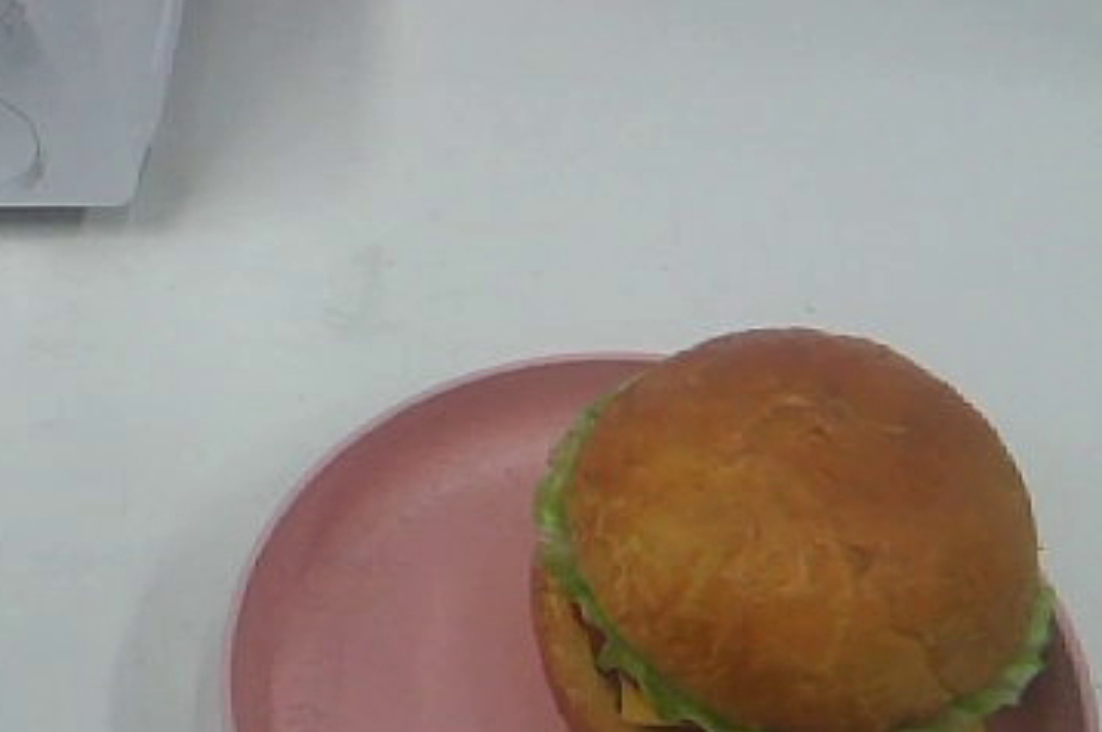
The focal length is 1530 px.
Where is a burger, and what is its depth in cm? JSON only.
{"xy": [786, 576], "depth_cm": 32.4}
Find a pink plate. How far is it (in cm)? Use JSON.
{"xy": [386, 730], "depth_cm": 40.8}
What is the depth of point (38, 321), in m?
0.521
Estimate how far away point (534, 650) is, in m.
0.422
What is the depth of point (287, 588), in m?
0.427
